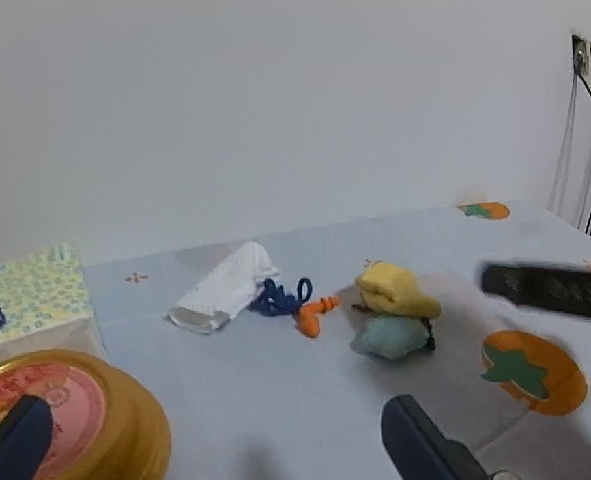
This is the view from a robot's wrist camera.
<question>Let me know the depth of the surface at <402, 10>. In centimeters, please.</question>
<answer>around 38.1cm</answer>
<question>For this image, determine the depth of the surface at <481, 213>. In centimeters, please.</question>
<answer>around 49.2cm</answer>
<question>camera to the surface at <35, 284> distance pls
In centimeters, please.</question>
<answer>around 21.9cm</answer>
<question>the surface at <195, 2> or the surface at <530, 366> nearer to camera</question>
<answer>the surface at <530, 366></answer>
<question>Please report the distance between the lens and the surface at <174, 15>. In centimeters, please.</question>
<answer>around 30.2cm</answer>
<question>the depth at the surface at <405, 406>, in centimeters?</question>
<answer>around 10.0cm</answer>
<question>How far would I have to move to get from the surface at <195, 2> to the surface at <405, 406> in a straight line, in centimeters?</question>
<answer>around 34.7cm</answer>
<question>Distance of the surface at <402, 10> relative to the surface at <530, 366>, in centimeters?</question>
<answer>around 36.6cm</answer>
